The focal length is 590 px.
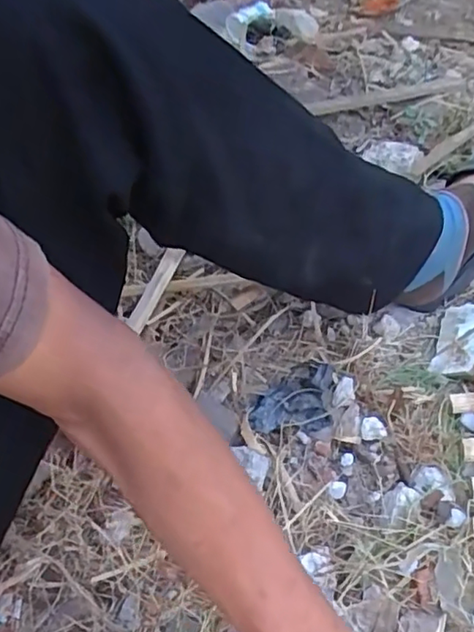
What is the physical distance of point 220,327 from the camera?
2.117 ft

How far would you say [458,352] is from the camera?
1.867ft

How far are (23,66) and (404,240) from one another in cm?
33.4

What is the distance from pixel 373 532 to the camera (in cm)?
45.2

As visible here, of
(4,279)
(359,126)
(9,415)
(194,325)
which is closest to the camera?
(4,279)

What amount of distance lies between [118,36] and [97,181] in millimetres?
69

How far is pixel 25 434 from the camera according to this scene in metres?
0.40

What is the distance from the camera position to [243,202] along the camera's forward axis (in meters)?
0.40

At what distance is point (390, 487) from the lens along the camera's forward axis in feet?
1.60

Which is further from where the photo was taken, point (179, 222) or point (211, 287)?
point (211, 287)

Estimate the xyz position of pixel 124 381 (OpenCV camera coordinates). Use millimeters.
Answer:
(-57, 36, 308)

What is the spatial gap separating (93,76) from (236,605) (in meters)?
0.29

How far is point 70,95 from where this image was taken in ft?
1.04

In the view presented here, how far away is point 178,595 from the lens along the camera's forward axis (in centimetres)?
46.0

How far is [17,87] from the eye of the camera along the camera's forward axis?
0.31 meters

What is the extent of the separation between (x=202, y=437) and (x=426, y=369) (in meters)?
0.33

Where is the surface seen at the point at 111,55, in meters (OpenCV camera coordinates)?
(-0.058, -0.122, 0.312)

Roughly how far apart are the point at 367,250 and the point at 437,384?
0.15 metres

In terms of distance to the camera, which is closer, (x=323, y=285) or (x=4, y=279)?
(x=4, y=279)

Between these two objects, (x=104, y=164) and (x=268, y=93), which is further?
(x=268, y=93)

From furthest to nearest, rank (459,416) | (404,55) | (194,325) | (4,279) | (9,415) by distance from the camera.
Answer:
(404,55), (194,325), (459,416), (9,415), (4,279)

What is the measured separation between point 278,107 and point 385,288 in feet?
0.71

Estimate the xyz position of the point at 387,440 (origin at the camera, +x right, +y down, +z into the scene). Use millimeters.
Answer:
(140, 117, 521)
